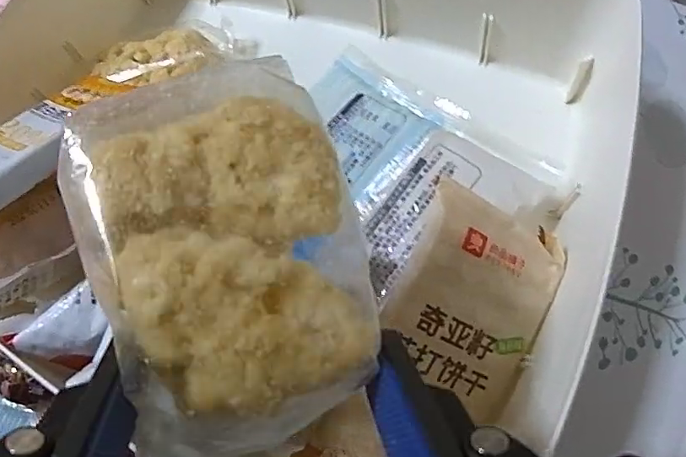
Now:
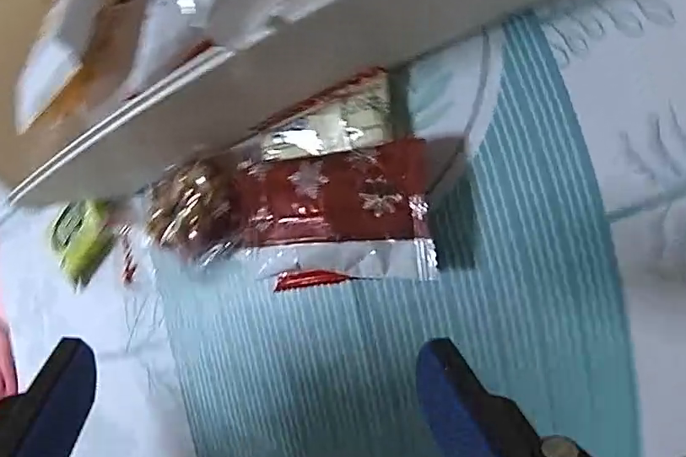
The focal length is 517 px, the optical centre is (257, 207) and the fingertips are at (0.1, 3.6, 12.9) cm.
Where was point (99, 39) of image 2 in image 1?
[16, 210]
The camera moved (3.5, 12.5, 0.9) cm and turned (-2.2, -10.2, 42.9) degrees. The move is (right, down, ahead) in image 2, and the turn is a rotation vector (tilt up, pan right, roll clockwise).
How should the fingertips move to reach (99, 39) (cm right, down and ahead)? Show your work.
Match in image 1: (16, 210)
Lens distortion: too large to triangulate
Depth ≈ 22.6 cm
Right of the camera ≈ -7.4 cm
Down from the camera ≈ -7.9 cm
Offset = (right, down, depth) − fingertips = (-7.4, -7.9, 22.6) − (0.1, 3.6, 12.9) = (-7.5, -11.5, 9.7) cm
Between the fingers? no
